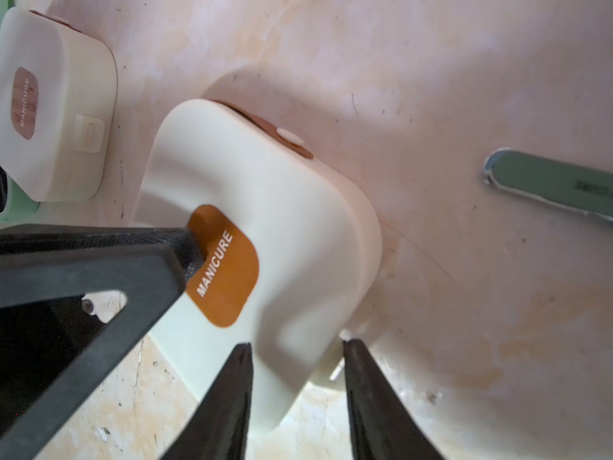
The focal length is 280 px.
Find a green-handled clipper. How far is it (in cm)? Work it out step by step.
Location: (605, 190)
Opposite edges: (584, 214), (598, 170)
Span in the image = √((598 − 584)² + (214 − 170)²) = 46 px
True span ≈ 1.2 cm
Depth = focal length × true span / span in the image = 280 × 1.2 / 46 = 7.3 cm
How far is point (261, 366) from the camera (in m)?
0.11
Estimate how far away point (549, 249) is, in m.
0.08
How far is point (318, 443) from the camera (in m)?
0.12
